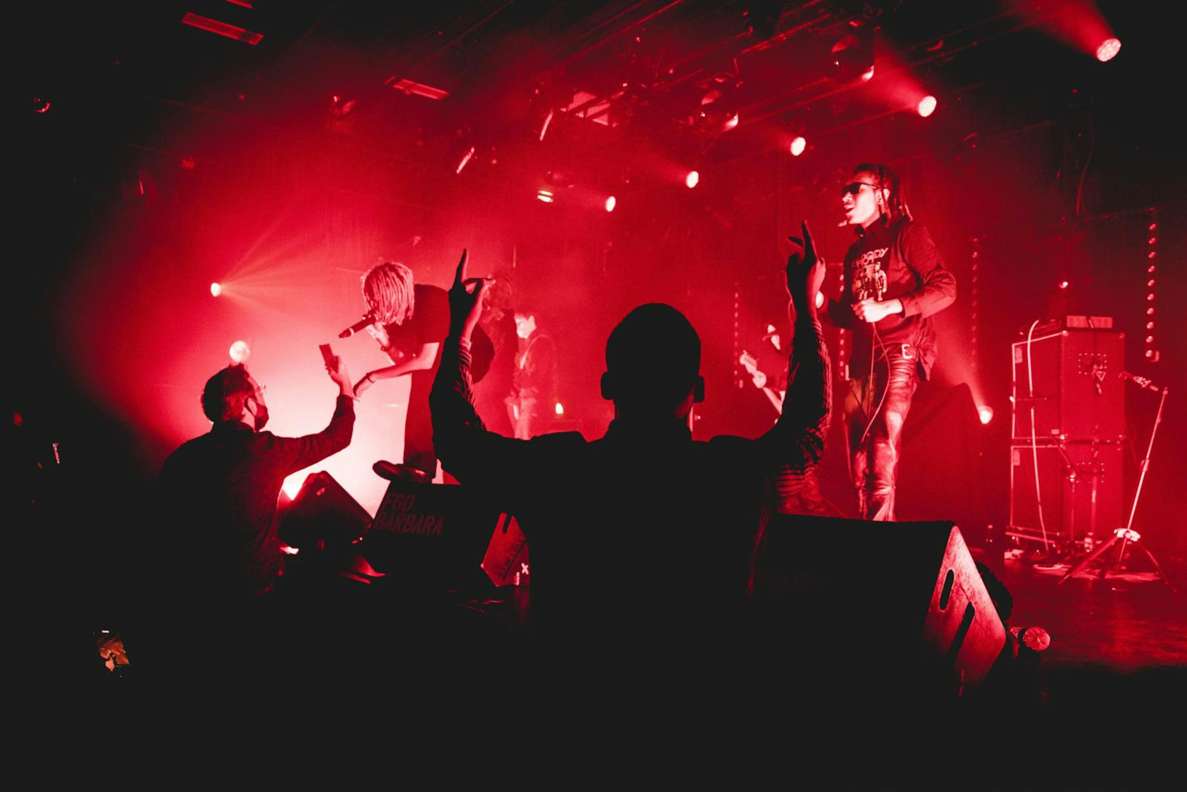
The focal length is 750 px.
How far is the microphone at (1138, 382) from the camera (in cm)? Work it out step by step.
Edges: (1120, 375), (1162, 389)
Physical size across the view ≈ 32.5 cm
Apparent size = √((1162 - 1120)² + (389 - 375)²) = 44 px
Distance from the camera = focal length · physical size / apparent size = 750 · 32.5 / 44 = 554.0 cm
